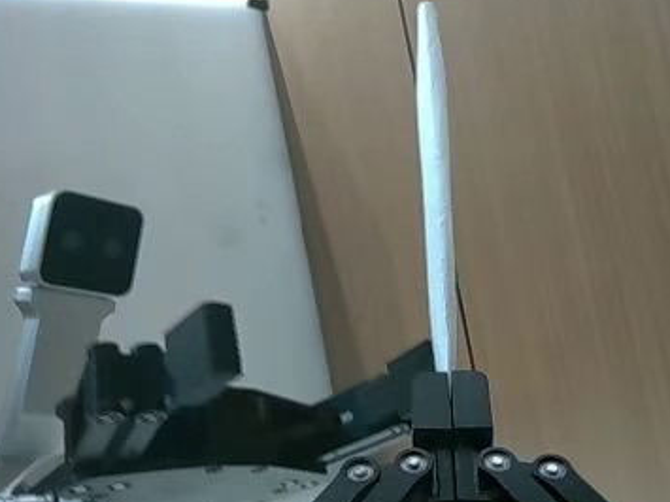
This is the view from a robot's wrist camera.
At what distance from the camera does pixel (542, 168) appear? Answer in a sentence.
I'd estimate 54.0cm.
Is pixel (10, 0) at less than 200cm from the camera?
Yes
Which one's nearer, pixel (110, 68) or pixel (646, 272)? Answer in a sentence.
It looks like pixel (646, 272) is nearer.
